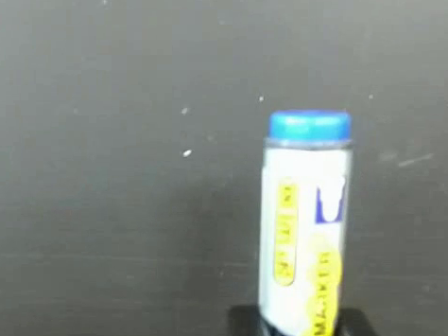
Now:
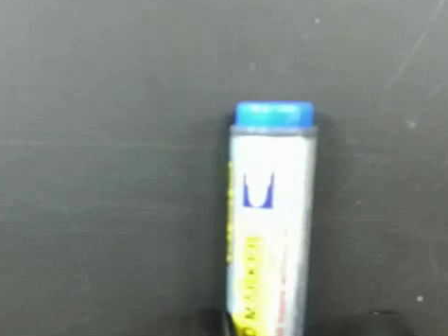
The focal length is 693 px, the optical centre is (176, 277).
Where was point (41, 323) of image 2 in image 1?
out of view
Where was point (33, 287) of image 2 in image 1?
out of view
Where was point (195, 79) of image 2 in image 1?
[145, 210]
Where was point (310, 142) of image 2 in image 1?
moved
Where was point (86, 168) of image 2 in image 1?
[67, 270]
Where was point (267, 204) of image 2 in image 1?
moved
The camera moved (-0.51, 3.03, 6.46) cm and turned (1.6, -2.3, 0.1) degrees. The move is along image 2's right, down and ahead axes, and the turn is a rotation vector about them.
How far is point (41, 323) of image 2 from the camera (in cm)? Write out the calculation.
Same point in image 1: out of view, so can't triangulate
Estimated depth ≈ 17.5 cm
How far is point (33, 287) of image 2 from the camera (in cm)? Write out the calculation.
Same point in image 1: out of view, so can't triangulate
Estimated depth ≈ 17.3 cm
